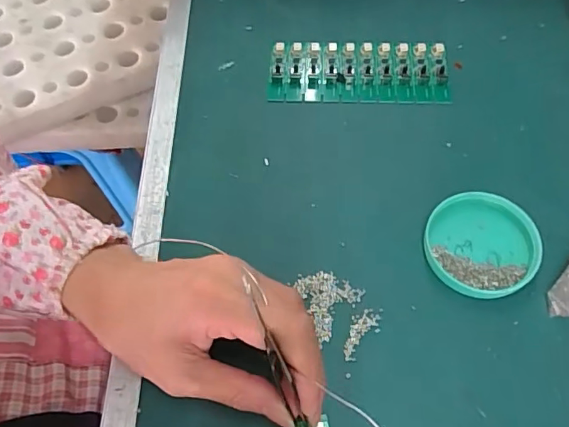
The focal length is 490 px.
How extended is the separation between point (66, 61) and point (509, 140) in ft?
1.817

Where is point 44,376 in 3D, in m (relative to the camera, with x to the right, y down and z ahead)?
(-0.193, 0.131, 0.397)

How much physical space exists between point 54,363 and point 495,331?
0.337 m

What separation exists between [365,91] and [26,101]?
0.464 metres

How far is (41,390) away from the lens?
1.273 feet

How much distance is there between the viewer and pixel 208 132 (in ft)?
1.210

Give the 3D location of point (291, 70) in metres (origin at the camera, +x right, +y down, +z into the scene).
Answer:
(0.005, -0.112, 0.385)

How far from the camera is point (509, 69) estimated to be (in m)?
0.381

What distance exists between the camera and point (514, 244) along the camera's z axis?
30.7cm

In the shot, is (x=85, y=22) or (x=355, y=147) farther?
(x=85, y=22)

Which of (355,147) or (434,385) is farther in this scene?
(355,147)

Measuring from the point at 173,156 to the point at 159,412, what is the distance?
17.7 cm

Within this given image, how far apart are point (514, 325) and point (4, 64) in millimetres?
668

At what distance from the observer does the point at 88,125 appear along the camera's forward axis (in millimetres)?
641

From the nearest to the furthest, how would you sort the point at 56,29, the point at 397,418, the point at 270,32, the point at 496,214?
the point at 397,418 < the point at 496,214 < the point at 270,32 < the point at 56,29

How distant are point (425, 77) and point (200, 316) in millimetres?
262

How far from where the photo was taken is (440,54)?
388 millimetres

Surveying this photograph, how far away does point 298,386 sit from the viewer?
223 millimetres

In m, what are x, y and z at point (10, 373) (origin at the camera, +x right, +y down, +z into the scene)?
(-0.210, 0.123, 0.378)

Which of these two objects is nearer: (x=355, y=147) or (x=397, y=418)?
(x=397, y=418)

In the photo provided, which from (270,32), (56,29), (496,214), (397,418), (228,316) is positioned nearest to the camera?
(228,316)

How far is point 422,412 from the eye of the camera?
0.879 ft

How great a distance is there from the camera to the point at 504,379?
27.5cm
